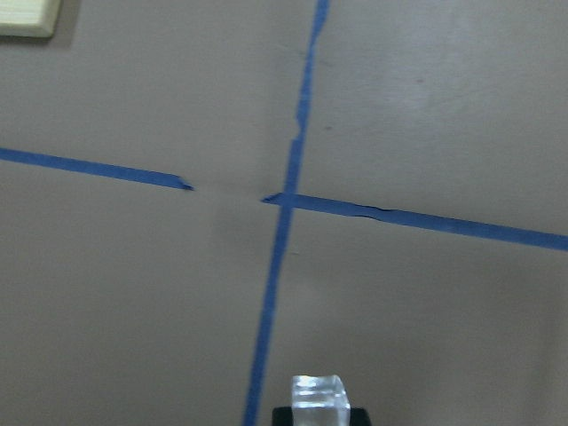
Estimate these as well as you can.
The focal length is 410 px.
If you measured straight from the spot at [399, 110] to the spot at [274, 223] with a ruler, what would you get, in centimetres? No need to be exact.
Measured point to point, the spot at [399, 110] and the spot at [274, 223] are 12 centimetres apart.
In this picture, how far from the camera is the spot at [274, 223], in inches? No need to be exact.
From the lens, the spot at [274, 223] is about 12 inches away.
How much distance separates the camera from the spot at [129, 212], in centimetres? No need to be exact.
The camera is separated from the spot at [129, 212] by 32 centimetres.
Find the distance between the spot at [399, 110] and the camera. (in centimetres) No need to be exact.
In this image, the depth of the spot at [399, 110] is roughly 30 centimetres.
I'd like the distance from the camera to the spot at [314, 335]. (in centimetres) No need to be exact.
The distance from the camera to the spot at [314, 335] is 28 centimetres.
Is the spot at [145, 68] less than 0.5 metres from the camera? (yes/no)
yes
